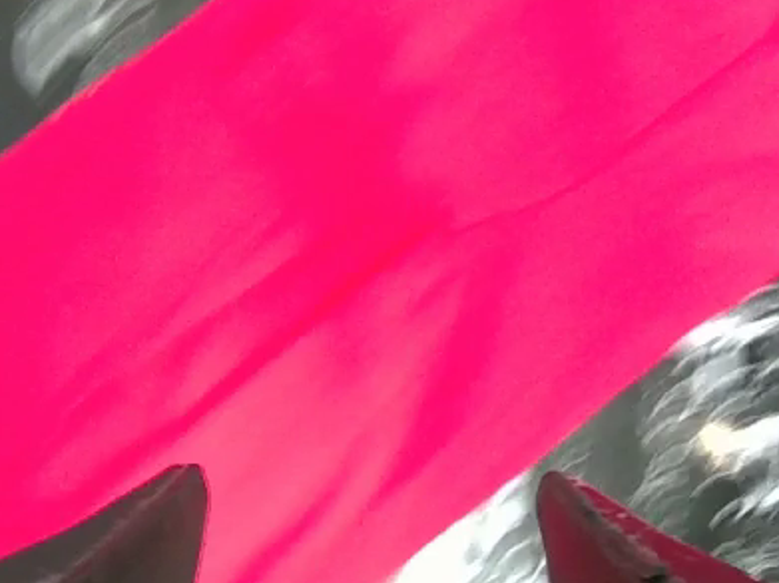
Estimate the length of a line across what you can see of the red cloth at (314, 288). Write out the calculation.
Real span ~ 22.0 cm
Edges: (142, 58), (473, 501)
Apparent span = sqrt((473 - 142)**2 + (501 - 58)**2) = 553 px
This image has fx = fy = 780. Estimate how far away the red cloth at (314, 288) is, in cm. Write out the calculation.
Distance from the camera = focal length * real span / apparent span = 780 * 22.0 / 553 = 31.0 cm
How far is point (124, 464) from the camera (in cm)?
31.2
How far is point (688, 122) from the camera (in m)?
0.31
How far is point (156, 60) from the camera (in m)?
0.30
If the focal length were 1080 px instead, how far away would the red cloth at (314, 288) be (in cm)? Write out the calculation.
Distance from the camera = focal length * real span / apparent span = 1080 * 22.0 / 553 = 43.0 cm
